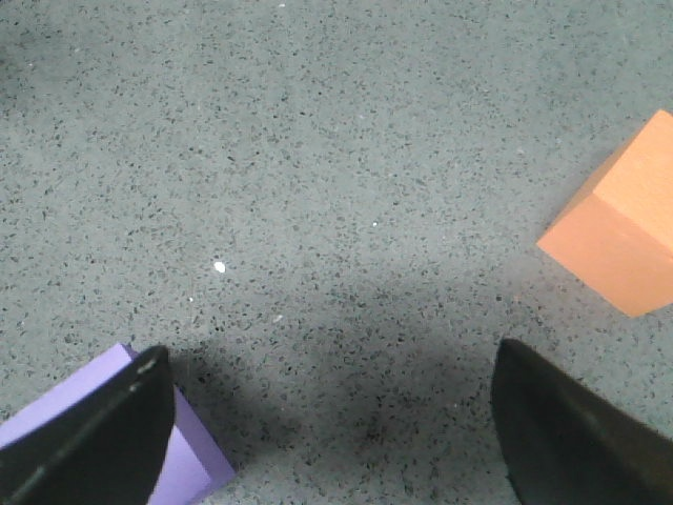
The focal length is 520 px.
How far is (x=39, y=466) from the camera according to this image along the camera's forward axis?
7.0cm

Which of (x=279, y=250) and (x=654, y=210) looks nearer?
(x=654, y=210)

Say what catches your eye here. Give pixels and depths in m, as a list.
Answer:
- orange cube (626,225): 0.219 m
- lilac cube (180,463): 0.174 m

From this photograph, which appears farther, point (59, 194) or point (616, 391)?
point (59, 194)

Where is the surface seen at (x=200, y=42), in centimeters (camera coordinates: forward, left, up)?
(31.4, 8.0, 11.9)

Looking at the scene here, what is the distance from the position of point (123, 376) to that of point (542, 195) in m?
0.25

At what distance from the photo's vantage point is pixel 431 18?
1.087 ft

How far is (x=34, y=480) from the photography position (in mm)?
67

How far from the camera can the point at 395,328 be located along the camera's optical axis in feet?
0.84

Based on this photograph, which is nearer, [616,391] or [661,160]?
[661,160]

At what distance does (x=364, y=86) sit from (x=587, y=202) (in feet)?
0.47

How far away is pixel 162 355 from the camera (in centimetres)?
10.8

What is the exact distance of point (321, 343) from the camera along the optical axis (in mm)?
251

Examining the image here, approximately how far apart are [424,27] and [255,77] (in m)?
0.11

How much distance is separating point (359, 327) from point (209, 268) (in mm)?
81

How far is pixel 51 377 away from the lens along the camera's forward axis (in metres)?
0.24

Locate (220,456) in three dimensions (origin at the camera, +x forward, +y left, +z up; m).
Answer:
(0.217, 0.047, -0.090)

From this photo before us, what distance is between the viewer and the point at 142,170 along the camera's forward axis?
280 millimetres
